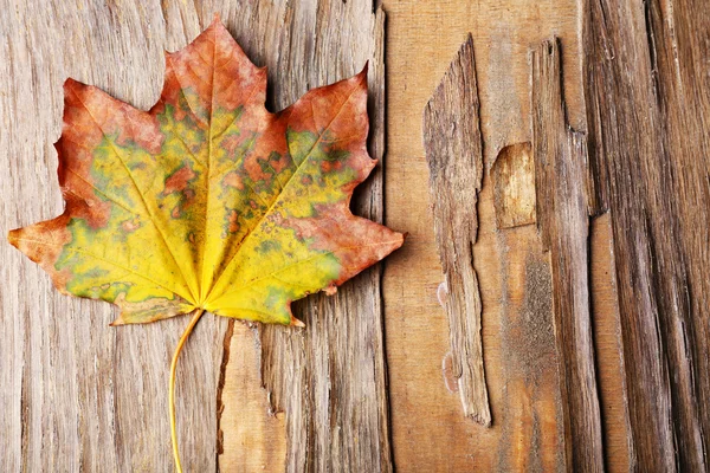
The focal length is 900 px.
how far pixel (x=150, y=174) from the weathered wood plank at pixel (x=458, y=220)
Use a full sentence. -> In the real scene, pixel (x=150, y=174) and the weathered wood plank at pixel (x=458, y=220) are separated by 11.2 cm, point to point.
how far away is pixel (x=412, y=243) from pixel (x=310, y=77)
Use a full sentence. -> In the real scene, pixel (x=310, y=77) and pixel (x=412, y=243) are separated by 7.2 cm, point to point.
distance from camera to pixel (x=150, y=174)? Use a full sentence. -> In camera coordinates, pixel (x=150, y=174) has a depth of 31.8 cm.
Estimate how far from the lens the weathered wood plank at pixel (x=458, y=220) is. Use a full sentence. -> Measured from the camera, the weathered wood plank at pixel (x=458, y=220) is 33.0 cm away.
Find the distance between pixel (x=310, y=77) and the camera. Use a full sentence. -> Looking through the camera, pixel (x=310, y=77) is about 33.3 cm away.
Find the distance between pixel (x=662, y=127) and the camera. Use a full sentence. -> Pixel (x=662, y=127) appears at a camera distance of 33.1 cm.
Let me know the depth of pixel (x=412, y=243). Use a full sentence. -> Pixel (x=412, y=243) has a depth from the camera of 33.0 cm.
